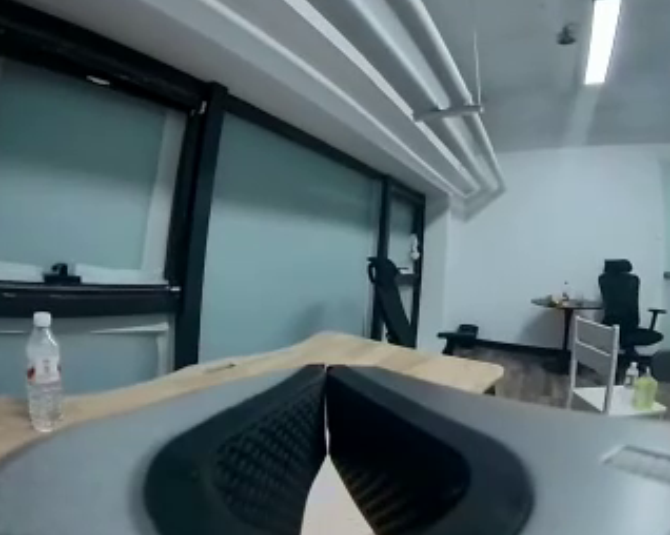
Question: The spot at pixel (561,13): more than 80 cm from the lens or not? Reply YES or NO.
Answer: YES

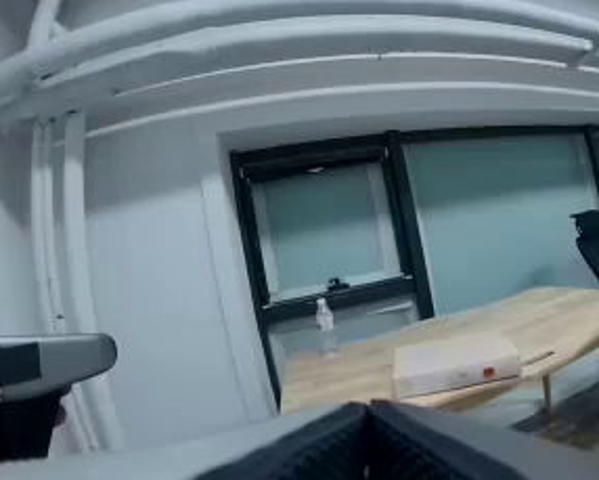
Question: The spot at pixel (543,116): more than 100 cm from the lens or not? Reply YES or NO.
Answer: YES

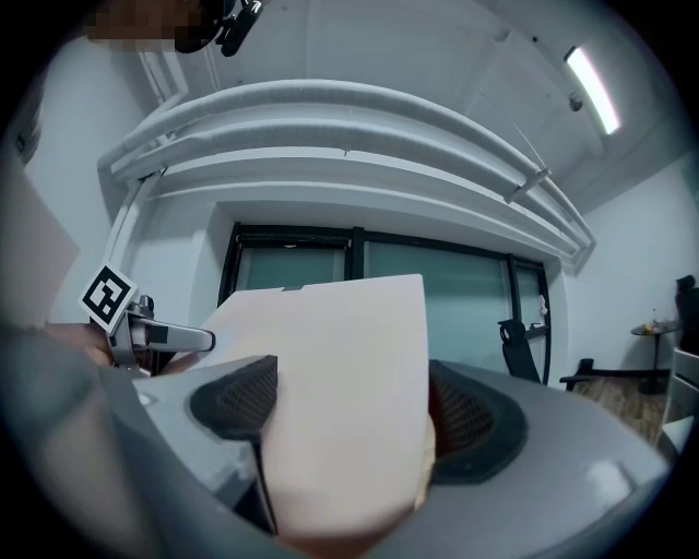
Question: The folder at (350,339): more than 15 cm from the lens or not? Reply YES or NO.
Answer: NO

